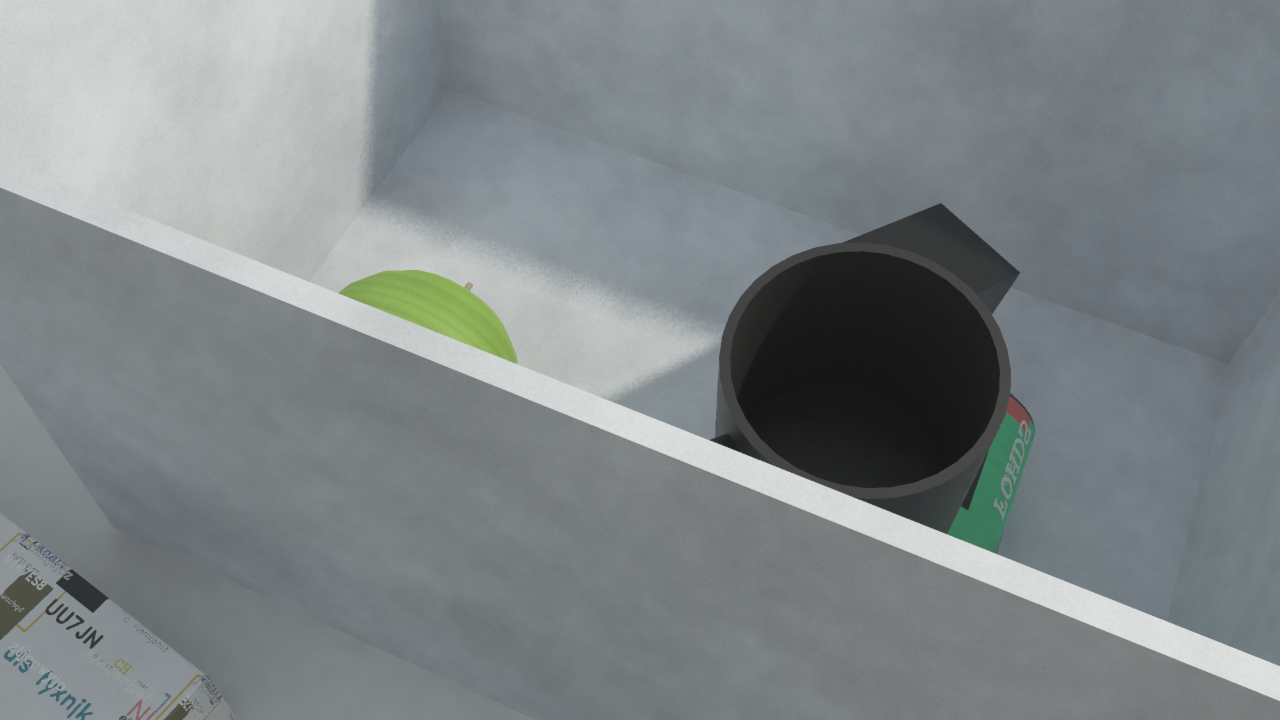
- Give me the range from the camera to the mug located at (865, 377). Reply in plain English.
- Measured from the camera, the mug located at (865, 377) is 44.3 cm away.
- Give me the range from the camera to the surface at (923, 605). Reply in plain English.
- Measured from the camera, the surface at (923, 605) is 27.8 cm away.
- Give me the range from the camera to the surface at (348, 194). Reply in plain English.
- Measured from the camera, the surface at (348, 194) is 56.8 cm away.
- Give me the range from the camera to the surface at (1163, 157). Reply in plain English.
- Measured from the camera, the surface at (1163, 157) is 48.3 cm away.
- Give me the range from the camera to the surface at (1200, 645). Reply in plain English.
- Measured from the camera, the surface at (1200, 645) is 25.3 cm away.
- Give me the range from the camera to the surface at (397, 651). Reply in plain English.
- Measured from the camera, the surface at (397, 651) is 47.1 cm away.
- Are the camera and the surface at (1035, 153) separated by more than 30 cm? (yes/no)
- yes
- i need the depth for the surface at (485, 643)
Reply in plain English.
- As far as I can tell, the surface at (485, 643) is 42.1 cm from the camera.
